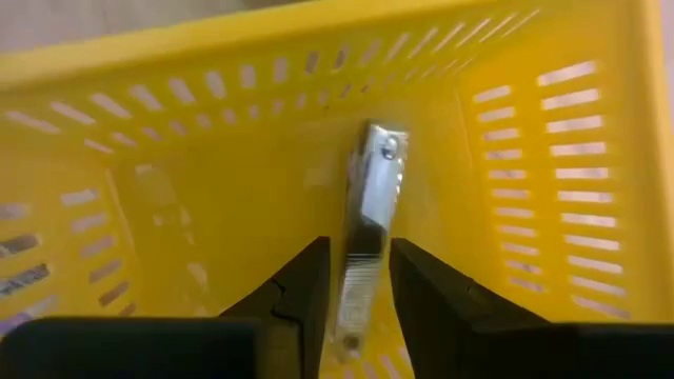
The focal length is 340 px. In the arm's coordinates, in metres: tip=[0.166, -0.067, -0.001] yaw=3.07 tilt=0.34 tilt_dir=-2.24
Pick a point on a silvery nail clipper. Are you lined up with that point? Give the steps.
Silvery nail clipper: pixel (368, 227)
Where the gripper would land: (367, 249)
Offset right in the picture: about -0.002 m
Offset up in the picture: about 0.008 m
Picture right, in the arm's axes = (cos(yaw), sin(yaw)) = (cos(3.07), sin(3.07)) = (-0.997, 0.072)
Picture up, in the arm's axes = (-sin(yaw), cos(yaw)) = (-0.072, -0.997)
Move = offset right * picture right + offset up * picture up = -0.002 * (-0.997, 0.072) + 0.008 * (-0.072, -0.997) = (0.001, -0.008) m
New position = tip + move = (0.166, -0.067) + (0.001, -0.008) = (0.167, -0.075) m
Length of the move = sqrt(0.001^2 + (-0.008)^2) = 0.008 m
Lined up (within 0.02 m)? 0.008 < 0.02, so yes
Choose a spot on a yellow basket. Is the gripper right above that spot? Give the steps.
Yellow basket: pixel (548, 158)
Where the gripper would land: (367, 249)
Offset right in the picture: about 0.055 m
Offset up in the picture: about 0.030 m
Picture right, in the arm's axes = (cos(yaw), sin(yaw)) = (cos(3.07), sin(3.07)) = (-0.997, 0.072)
Picture up, in the arm's axes = (-sin(yaw), cos(yaw)) = (-0.072, -0.997)
Move = offset right * picture right + offset up * picture up = 0.055 * (-0.997, 0.072) + 0.030 * (-0.072, -0.997) = (-0.057, -0.026) m
New position = tip + move = (0.166, -0.067) + (-0.057, -0.026) = (0.109, -0.093) m
Length of the move = sqrt((-0.057)^2 + (-0.026)^2) = 0.063 m
Lined up (within 0.02 m)? 0.063 >= 0.02, so no
